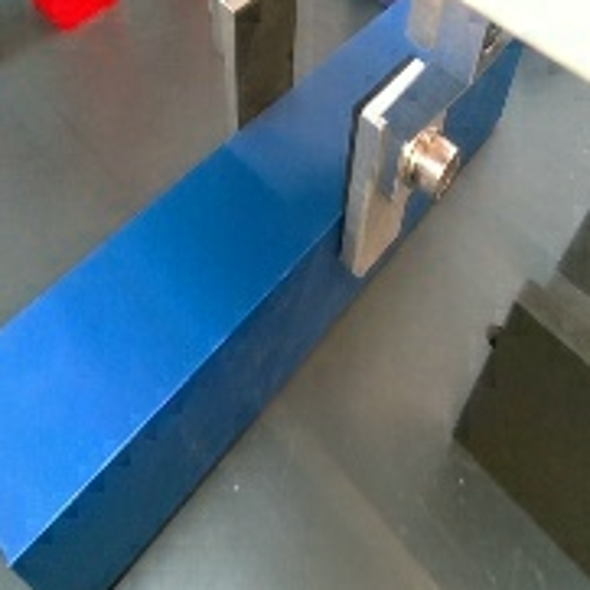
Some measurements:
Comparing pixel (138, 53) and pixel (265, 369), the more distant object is pixel (138, 53).
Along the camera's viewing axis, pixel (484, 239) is 0.182 m out.
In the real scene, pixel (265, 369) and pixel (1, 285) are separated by 0.092 m, point to point.
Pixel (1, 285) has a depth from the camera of 0.165 m.
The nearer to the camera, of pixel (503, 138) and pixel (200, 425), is pixel (200, 425).
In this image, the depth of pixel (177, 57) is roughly 0.227 m.
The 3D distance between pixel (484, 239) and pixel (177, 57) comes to 0.143 m.
